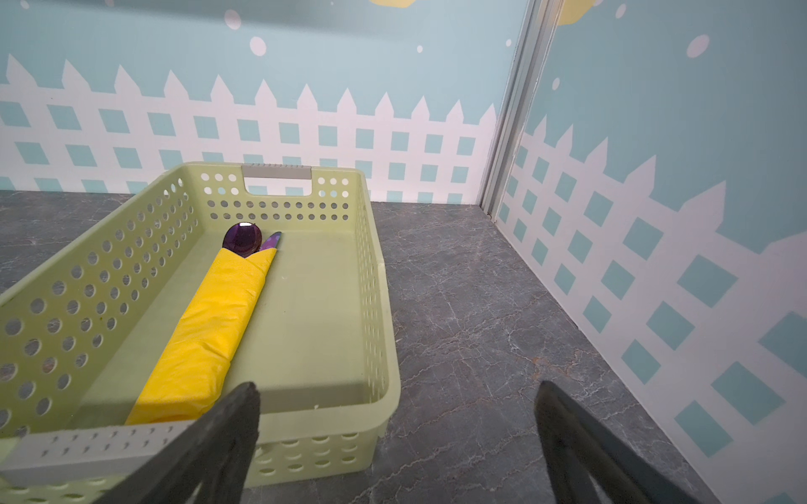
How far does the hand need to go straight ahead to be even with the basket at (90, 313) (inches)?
Approximately 3.8 inches

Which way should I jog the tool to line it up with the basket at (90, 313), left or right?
Left

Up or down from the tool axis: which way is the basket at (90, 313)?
Down

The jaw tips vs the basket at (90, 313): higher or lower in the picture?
Lower

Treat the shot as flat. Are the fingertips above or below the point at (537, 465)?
Above

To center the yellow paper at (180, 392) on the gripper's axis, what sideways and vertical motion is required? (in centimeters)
Left 13.6 centimeters and down 7.4 centimeters

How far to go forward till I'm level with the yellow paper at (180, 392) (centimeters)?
Approximately 5.9 centimeters

